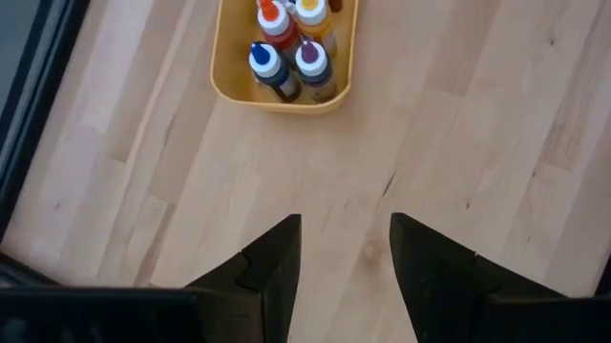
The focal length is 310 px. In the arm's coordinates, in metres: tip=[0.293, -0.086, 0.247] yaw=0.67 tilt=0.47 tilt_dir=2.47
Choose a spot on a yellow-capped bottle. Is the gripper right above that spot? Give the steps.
Yellow-capped bottle: pixel (317, 19)
Where the gripper would land: (342, 213)
Error right in the image ~ -0.021 m
Error up in the image ~ 0.184 m
Image right, in the arm's axes = (cos(yaw), sin(yaw)) = (cos(0.67), sin(0.67)) = (0.784, 0.621)
Image up, in the arm's axes = (-sin(yaw), cos(yaw)) = (-0.621, 0.784)
Move = error right * image right + error up * image up = -0.021 * (0.784, 0.621) + 0.184 * (-0.621, 0.784) = (-0.131, 0.131) m
Target = tip + move = (0.293, -0.086) + (-0.131, 0.131) = (0.162, 0.045) m
Distance to move = sqrt((-0.131)**2 + 0.131**2) = 0.185 m
Lined up (within 0.02 m)? 0.185 >= 0.02, so no
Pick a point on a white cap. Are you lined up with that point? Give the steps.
White cap: pixel (274, 28)
Where the gripper would land: (342, 213)
Error right in the image ~ -0.062 m
Error up in the image ~ 0.176 m
Image right, in the arm's axes = (cos(yaw), sin(yaw)) = (cos(0.67), sin(0.67)) = (0.784, 0.621)
Image up, in the arm's axes = (-sin(yaw), cos(yaw)) = (-0.621, 0.784)
Move = error right * image right + error up * image up = -0.062 * (0.784, 0.621) + 0.176 * (-0.621, 0.784) = (-0.158, 0.099) m
Target = tip + move = (0.293, -0.086) + (-0.158, 0.099) = (0.135, 0.013) m
Distance to move = sqrt((-0.158)**2 + 0.099**2) = 0.186 m
Lined up (within 0.02 m)? 0.186 >= 0.02, so no
